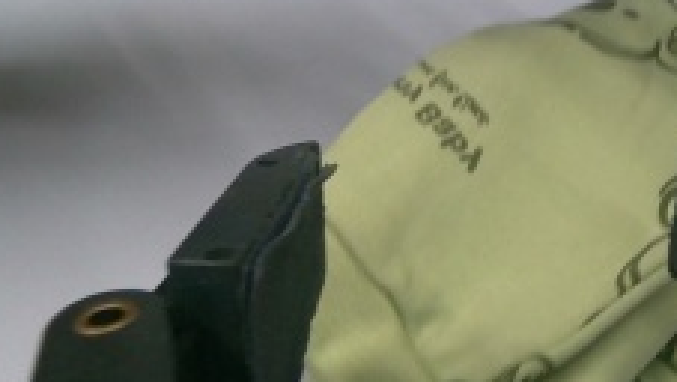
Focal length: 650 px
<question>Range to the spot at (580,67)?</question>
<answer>Close to 0.179 meters.</answer>
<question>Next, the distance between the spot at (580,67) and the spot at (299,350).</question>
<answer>The distance is about 0.131 meters.</answer>
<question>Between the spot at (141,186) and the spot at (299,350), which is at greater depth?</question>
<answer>the spot at (141,186)</answer>
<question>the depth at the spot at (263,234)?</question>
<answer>About 0.077 meters from the camera.</answer>
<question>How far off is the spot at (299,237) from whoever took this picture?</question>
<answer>Roughly 0.085 meters from the viewpoint.</answer>
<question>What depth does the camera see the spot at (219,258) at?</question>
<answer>Looks like 0.074 meters.</answer>
